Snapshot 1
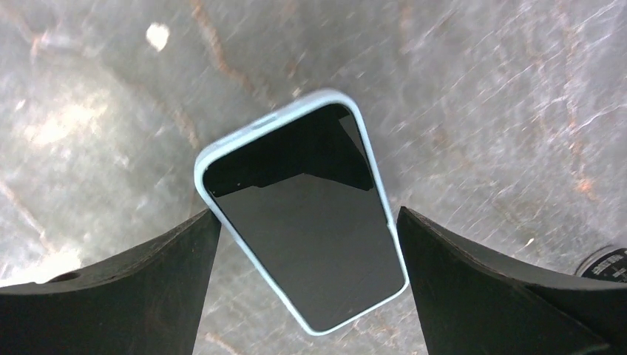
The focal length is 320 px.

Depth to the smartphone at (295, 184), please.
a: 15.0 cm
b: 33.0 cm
a
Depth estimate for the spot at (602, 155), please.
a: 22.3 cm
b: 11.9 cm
a
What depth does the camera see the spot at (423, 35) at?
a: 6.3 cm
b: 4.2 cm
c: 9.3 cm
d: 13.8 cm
d
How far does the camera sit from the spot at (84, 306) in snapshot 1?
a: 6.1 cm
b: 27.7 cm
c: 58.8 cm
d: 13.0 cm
a
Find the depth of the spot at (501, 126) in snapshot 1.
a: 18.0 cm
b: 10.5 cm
a
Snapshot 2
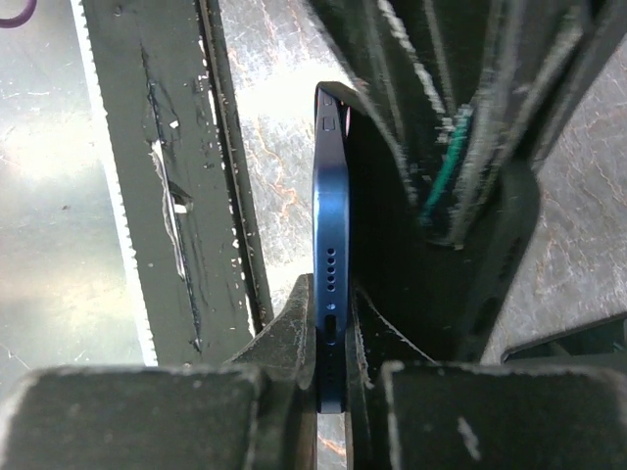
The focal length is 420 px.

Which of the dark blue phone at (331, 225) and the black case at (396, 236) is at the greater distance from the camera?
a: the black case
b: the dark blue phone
a
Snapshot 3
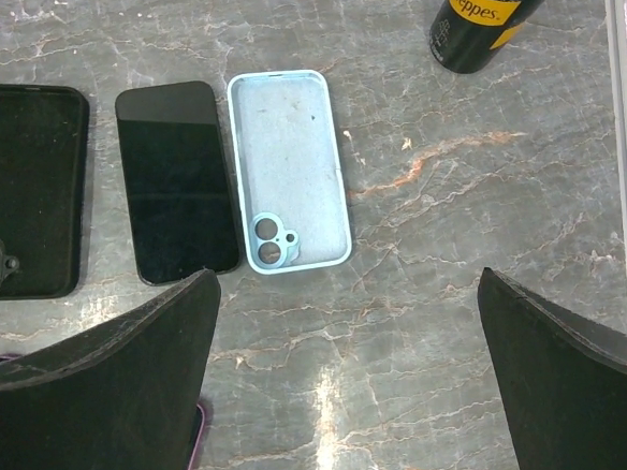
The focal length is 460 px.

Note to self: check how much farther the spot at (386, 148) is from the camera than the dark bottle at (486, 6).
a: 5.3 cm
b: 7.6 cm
b
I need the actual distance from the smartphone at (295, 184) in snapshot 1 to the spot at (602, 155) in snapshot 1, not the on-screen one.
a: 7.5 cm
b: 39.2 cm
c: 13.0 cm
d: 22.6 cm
d
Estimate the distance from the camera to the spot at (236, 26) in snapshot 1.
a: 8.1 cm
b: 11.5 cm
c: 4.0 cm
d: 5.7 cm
b
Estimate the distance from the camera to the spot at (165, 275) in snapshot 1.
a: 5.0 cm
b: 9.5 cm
b
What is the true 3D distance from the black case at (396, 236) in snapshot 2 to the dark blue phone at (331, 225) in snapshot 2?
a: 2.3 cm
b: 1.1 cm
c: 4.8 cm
c
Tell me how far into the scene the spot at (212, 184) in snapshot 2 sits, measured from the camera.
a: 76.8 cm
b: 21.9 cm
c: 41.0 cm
c
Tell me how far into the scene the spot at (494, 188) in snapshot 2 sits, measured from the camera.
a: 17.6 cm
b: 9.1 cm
b
